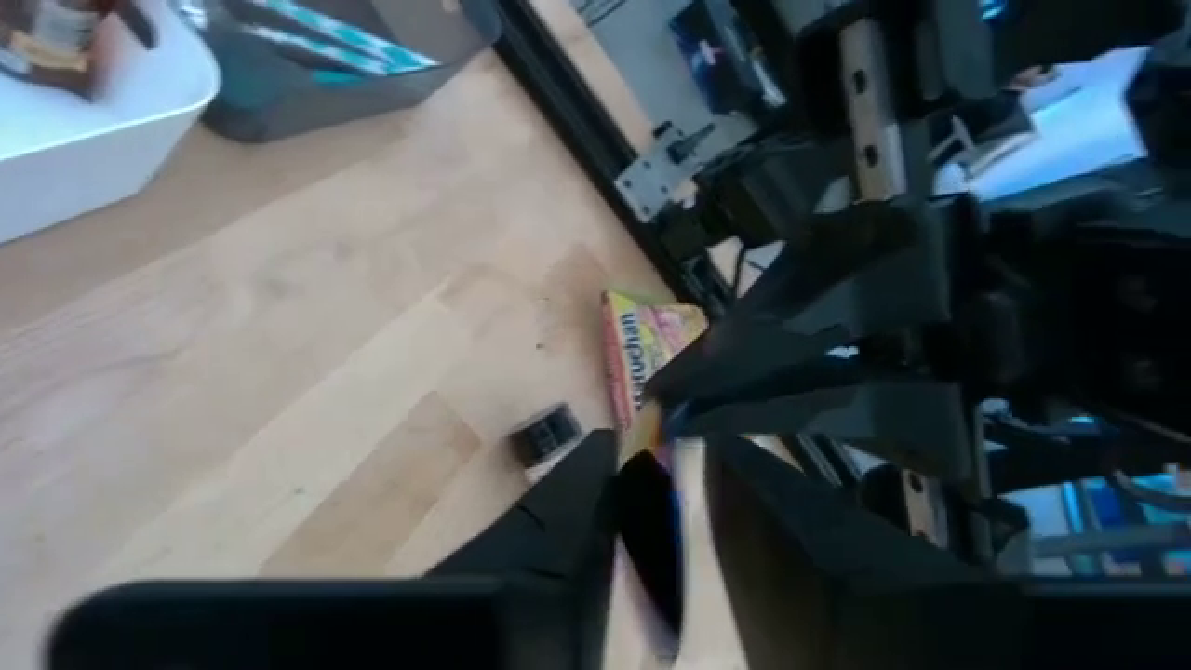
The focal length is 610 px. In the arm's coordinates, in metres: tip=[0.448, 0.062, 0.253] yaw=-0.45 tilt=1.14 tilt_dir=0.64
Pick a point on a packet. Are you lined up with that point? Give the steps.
Packet: pixel (40, 36)
Where the gripper would land if lowered vertically: (207, 612)
Error right in the image ≈ -0.148 m
Error up in the image ≈ 0.205 m
Image right, in the arm's axes = (cos(yaw), sin(yaw)) = (cos(-0.45), sin(-0.45)) = (0.900, -0.435)
Image up, in the arm's axes = (-sin(yaw), cos(yaw)) = (0.435, 0.900)
Move = error right * image right + error up * image up = -0.148 * (0.900, -0.435) + 0.205 * (0.435, 0.900) = (-0.044, 0.249) m
Target = tip + move = (0.448, 0.062) + (-0.044, 0.249) = (0.404, 0.311) m
Distance to move = sqrt((-0.044)^2 + 0.249^2) = 0.253 m
Lined up (within 0.02 m)? 0.253 >= 0.02, so no
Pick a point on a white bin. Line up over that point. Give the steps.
White bin: pixel (84, 149)
Where the gripper would land if lowered vertically: (207, 612)
Error right in the image ≈ -0.110 m
Error up in the image ≈ 0.137 m
Image right, in the arm's axes = (cos(yaw), sin(yaw)) = (cos(-0.45), sin(-0.45)) = (0.900, -0.435)
Image up, in the arm's axes = (-sin(yaw), cos(yaw)) = (0.435, 0.900)
Move = error right * image right + error up * image up = -0.110 * (0.900, -0.435) + 0.137 * (0.435, 0.900) = (-0.039, 0.171) m
Target = tip + move = (0.448, 0.062) + (-0.039, 0.171) = (0.409, 0.233) m
Distance to move = sqrt((-0.039)^2 + 0.171^2) = 0.175 m
Lined up before the move (within 0.02 m)? 0.175 >= 0.02, so no
